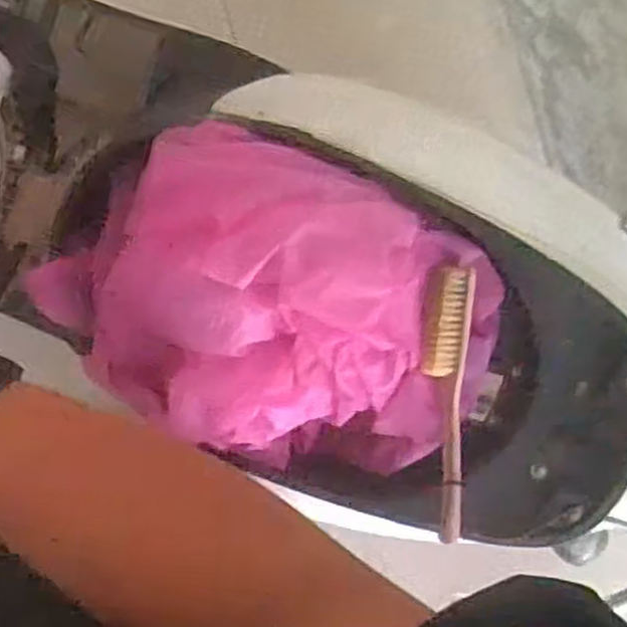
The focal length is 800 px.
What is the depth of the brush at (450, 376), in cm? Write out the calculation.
Edge pixels: (457, 264), (441, 540)
Physical size across the line of sight ≈ 22.8 cm
Size in pixels = √((457 - 441)² + (540 - 264)²) = 276 px
Depth = focal length × physical size / size in pixels = 800 × 22.8 / 276 = 66.1 cm
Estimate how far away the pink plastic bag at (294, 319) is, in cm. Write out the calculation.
Edge pixels: (103, 219), (473, 404)
Physical size across the line of sight ≈ 34.5 cm
Size in pixels = √((473 - 103)² + (404 - 219)²) = 414 px
Depth = focal length × physical size / size in pixels = 800 × 34.5 / 414 = 66.7 cm
